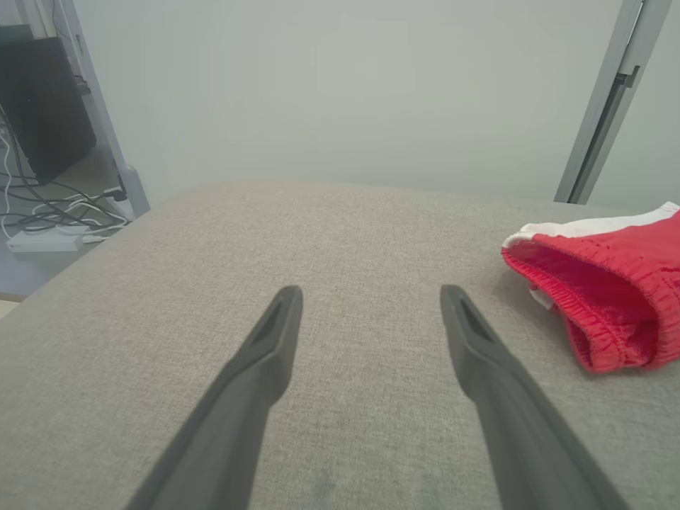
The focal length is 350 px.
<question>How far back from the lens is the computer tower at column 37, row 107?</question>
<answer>Around 118.4 centimeters.</answer>
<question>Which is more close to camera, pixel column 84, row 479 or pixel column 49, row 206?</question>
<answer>Pixel column 84, row 479.</answer>
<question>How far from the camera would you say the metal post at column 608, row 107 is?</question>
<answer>Around 57.5 centimeters.</answer>
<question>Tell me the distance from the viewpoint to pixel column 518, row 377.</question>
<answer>Around 6.6 centimeters.</answer>
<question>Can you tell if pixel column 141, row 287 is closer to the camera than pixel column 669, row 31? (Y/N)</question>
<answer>Y.</answer>
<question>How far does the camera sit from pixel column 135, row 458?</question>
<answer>Around 17.1 centimeters.</answer>
